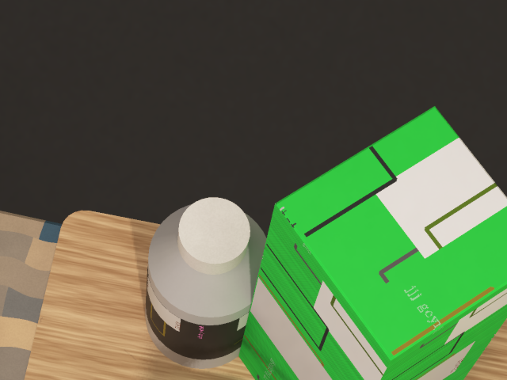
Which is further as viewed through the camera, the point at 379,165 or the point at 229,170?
the point at 229,170

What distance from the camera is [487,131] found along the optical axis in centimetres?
157.2

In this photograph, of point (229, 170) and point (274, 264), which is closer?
point (274, 264)

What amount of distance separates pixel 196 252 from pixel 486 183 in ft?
0.434

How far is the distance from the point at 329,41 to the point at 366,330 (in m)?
1.044

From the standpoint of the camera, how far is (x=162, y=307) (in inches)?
27.66

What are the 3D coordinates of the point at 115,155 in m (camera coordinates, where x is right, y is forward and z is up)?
(-0.133, 1.530, 0.033)

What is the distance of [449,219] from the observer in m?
0.590

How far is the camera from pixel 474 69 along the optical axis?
159.8cm

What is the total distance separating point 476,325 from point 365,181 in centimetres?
7.8

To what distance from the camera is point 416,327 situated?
572mm

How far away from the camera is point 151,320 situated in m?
0.738

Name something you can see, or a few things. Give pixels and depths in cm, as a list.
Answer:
- bottle (202, 282): 67.8 cm

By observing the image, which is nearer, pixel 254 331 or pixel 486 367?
pixel 254 331

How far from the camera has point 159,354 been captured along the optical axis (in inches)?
29.89

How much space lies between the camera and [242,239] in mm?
667

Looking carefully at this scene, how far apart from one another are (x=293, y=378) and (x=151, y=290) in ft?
0.242

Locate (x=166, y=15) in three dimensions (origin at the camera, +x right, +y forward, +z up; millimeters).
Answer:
(-87, 1595, 175)
